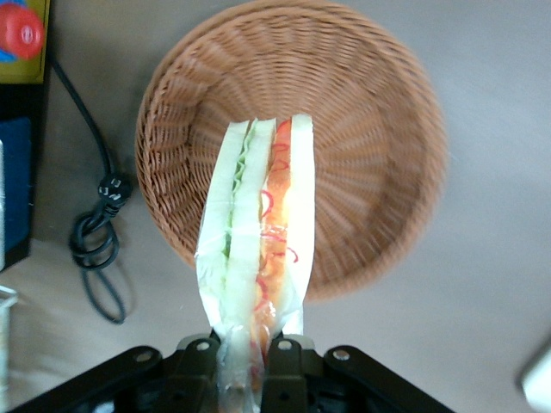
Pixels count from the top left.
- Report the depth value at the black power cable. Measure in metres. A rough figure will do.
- It's about 0.37 m away.
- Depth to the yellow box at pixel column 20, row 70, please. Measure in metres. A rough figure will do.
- Around 0.31 m.
